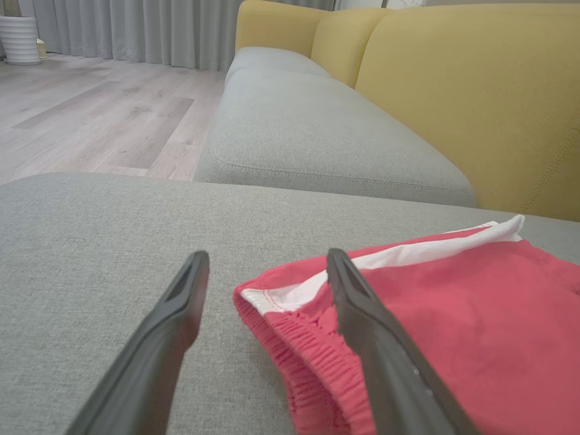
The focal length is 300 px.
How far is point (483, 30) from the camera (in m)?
0.68
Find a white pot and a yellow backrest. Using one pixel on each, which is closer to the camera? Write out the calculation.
White pot: pixel (18, 37), depth ≈ 239.5 cm
Yellow backrest: pixel (516, 103), depth ≈ 56.1 cm
Compare the depths: 56.1 < 239.5
Answer: yellow backrest
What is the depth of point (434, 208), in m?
0.38
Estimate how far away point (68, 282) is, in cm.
21.3
